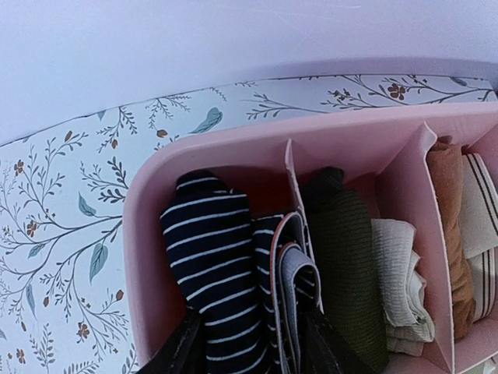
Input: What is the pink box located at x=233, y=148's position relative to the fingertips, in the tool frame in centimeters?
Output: 0.7 to the left; 5.8 up; 3.0 forward
